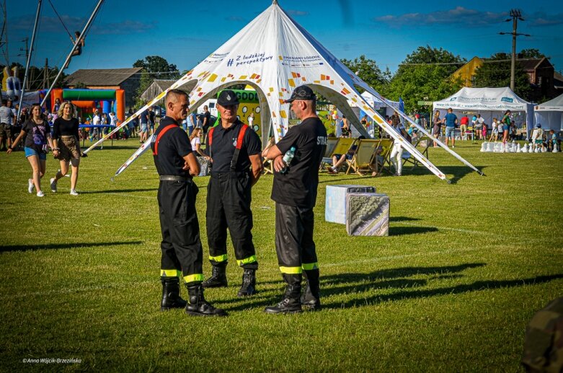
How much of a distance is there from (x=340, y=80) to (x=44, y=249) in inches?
507

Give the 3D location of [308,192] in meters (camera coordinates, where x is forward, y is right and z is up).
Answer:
(6.83, 0.27, -0.06)

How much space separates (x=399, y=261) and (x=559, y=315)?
7.02 metres

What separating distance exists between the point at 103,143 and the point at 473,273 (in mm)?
35910

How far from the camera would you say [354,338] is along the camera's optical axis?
604cm

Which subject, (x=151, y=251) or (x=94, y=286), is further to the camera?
(x=151, y=251)

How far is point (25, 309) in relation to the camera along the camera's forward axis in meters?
6.77

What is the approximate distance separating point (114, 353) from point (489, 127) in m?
62.6

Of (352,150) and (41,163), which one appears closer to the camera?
(41,163)

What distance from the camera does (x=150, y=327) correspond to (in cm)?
630

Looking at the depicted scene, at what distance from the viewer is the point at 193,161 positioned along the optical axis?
6.51 meters

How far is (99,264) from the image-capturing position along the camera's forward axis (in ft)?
29.4

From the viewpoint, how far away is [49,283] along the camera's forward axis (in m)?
7.88

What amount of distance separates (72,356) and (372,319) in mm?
2761

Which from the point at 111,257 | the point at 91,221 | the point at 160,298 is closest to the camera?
the point at 160,298

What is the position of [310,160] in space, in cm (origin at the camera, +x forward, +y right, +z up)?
(682, 28, 26)

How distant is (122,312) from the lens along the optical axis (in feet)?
22.1

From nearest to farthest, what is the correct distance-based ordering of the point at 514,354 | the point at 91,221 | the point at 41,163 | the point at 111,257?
the point at 514,354, the point at 111,257, the point at 91,221, the point at 41,163

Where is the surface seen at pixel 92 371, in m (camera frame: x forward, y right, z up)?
(5.18, -1.41, -1.38)

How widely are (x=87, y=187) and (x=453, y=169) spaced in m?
13.1

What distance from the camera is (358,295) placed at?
7496 millimetres

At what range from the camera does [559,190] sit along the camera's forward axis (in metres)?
18.4
